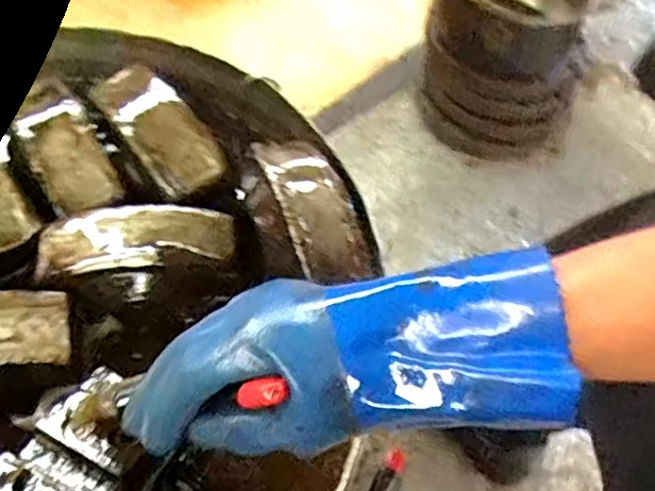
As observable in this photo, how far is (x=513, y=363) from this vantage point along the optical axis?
0.30 metres

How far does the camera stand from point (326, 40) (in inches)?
55.76

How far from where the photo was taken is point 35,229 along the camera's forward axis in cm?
53.9

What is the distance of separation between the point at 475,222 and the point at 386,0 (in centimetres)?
66.3

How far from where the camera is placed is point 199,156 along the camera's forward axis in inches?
22.73

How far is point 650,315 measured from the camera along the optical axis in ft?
0.99

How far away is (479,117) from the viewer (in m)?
1.11

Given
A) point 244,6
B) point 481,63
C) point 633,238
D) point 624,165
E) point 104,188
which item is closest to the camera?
point 633,238

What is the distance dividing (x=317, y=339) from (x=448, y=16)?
815 millimetres

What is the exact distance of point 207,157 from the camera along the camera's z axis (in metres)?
0.58

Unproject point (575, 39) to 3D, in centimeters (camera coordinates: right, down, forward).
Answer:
(40.1, -33.2, 103.5)

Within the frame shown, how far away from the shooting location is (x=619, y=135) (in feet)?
4.11

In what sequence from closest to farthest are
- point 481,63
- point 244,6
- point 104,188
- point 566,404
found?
1. point 566,404
2. point 104,188
3. point 481,63
4. point 244,6

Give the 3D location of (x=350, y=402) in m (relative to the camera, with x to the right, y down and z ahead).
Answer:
(0.011, 0.076, 0.309)

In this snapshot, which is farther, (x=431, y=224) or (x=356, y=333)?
(x=431, y=224)

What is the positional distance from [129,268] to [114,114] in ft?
0.52

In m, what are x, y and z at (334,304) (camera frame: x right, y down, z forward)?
(0.003, 0.029, 0.320)

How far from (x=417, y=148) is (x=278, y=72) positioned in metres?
0.49

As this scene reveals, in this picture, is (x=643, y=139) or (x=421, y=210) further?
(x=643, y=139)

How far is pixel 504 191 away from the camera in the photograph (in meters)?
1.12

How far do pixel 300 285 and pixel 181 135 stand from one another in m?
0.28

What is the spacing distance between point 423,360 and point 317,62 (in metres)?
1.19
